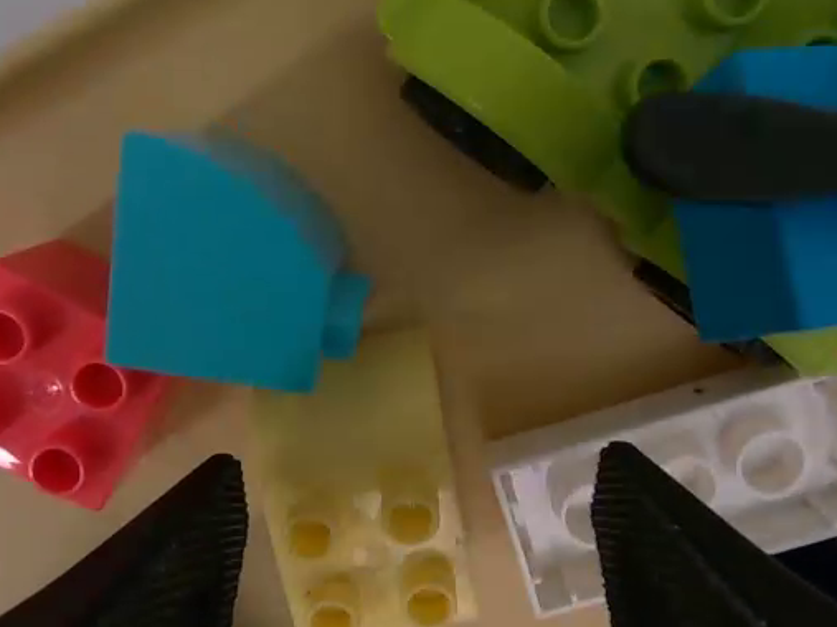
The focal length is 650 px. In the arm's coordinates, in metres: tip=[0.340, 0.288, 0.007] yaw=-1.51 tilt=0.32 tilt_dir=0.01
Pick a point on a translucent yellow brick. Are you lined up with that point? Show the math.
Translucent yellow brick: pixel (360, 492)
Going straight down, the gripper lands at: (418, 445)
Gap right in the image ~ -0.010 m
Gap up in the image ~ -0.008 m
Image right, in the arm's axes = (cos(yaw), sin(yaw)) = (cos(-1.51), sin(-1.51)) = (0.061, -0.998)
Image up, in the arm's axes = (-sin(yaw), cos(yaw)) = (0.998, 0.061)
Move = gap right * image right + gap up * image up = -0.010 * (0.061, -0.998) + (-0.008) * (0.998, 0.061) = (-0.009, 0.009) m
New position = tip + move = (0.340, 0.288) + (-0.009, 0.009) = (0.331, 0.297) m
Length of the move = sqrt((-0.009)**2 + 0.009**2) = 0.013 m
Lined up (within 0.02 m)? 0.013 < 0.02, so yes
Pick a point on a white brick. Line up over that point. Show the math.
White brick: pixel (700, 467)
Going straight down, the gripper lands at: (418, 445)
Gap right in the image ~ 0.052 m
Gap up in the image ~ -0.009 m
Image right, in the arm's axes = (cos(yaw), sin(yaw)) = (cos(-1.51), sin(-1.51)) = (0.061, -0.998)
Image up, in the arm's axes = (-sin(yaw), cos(yaw)) = (0.998, 0.061)
Move = gap right * image right + gap up * image up = 0.052 * (0.061, -0.998) + (-0.009) * (0.998, 0.061) = (-0.006, -0.052) m
New position = tip + move = (0.340, 0.288) + (-0.006, -0.052) = (0.334, 0.236) m
Length of the move = sqrt((-0.006)**2 + (-0.052)**2) = 0.052 m
Lined up to begin with (within 0.02 m)? 0.052 >= 0.02, so no
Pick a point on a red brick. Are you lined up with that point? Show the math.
Red brick: pixel (40, 377)
Going straight down, the gripper lands at: (418, 445)
Gap right in the image ~ -0.061 m
Gap up in the image ~ 0.013 m
Image right, in the arm's axes = (cos(yaw), sin(yaw)) = (cos(-1.51), sin(-1.51)) = (0.061, -0.998)
Image up, in the arm's axes = (-sin(yaw), cos(yaw)) = (0.998, 0.061)
Move = gap right * image right + gap up * image up = -0.061 * (0.061, -0.998) + 0.013 * (0.998, 0.061) = (0.009, 0.062) m
New position = tip + move = (0.340, 0.288) + (0.009, 0.062) = (0.349, 0.350) m
Length of the move = sqrt(0.009**2 + 0.062**2) = 0.063 m
Lined up (within 0.02 m)? 0.063 >= 0.02, so no
